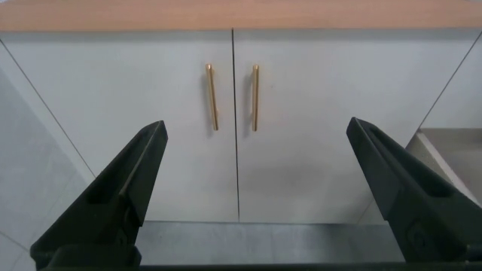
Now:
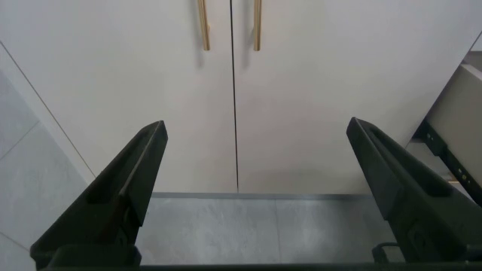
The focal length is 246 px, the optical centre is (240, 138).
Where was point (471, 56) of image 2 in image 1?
[424, 129]
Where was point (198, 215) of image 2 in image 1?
[203, 239]
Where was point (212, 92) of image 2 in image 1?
[219, 153]
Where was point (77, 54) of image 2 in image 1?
[113, 129]
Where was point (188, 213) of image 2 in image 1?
[195, 237]
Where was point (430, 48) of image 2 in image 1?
[390, 125]
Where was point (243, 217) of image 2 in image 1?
[243, 241]
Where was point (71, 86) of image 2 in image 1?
[106, 149]
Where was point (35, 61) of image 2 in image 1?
[80, 133]
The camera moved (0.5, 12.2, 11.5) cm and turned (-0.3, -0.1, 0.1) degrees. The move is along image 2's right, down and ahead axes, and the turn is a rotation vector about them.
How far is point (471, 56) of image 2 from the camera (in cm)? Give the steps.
Match in image 1: (424, 129)
Lens distortion: small
Corrected for the turn = (424, 129) rotated by (0.3, 0.1, -0.1) degrees = (425, 127)
Shift in y = 127 - 56 = 71 px
Pixels from centre = 127 - 138 = -11 px
Depth = (focal length · move down - pixels from centre · move ahead) / shift = (246 · 12.2 - (-11) · 11.5) / 71 = (3001.2 - (-126.5)) / 71 = 3127.7 / 71 = 44.1 cm
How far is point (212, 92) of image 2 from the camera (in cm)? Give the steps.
Match in image 1: (219, 153)
Lens distortion: small
Corrected for the turn = (219, 153) rotated by (0.3, 0.1, -0.1) degrees = (219, 152)
Shift in y = 152 - 92 = 60 px
Pixels from centre = 152 - 138 = 14 px
Depth = (focal length · move down - pixels from centre · move ahead) / shift = (246 · 12.2 - 14 · 11.5) / 60 = (3001.2 - 161) / 60 = 2840.2 / 60 = 47.3 cm
